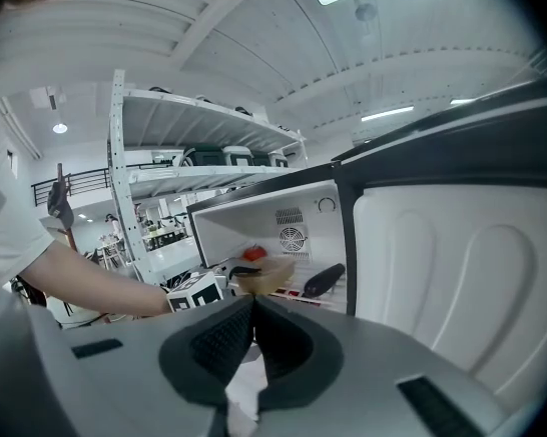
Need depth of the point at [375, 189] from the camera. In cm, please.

around 11.2 centimetres

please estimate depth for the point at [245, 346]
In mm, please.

around 79 millimetres

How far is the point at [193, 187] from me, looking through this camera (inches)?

around 45.3 inches

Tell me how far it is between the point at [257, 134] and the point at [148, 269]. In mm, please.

around 1435 millimetres

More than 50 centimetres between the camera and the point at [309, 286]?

no

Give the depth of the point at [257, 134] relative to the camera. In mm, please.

around 1387 millimetres

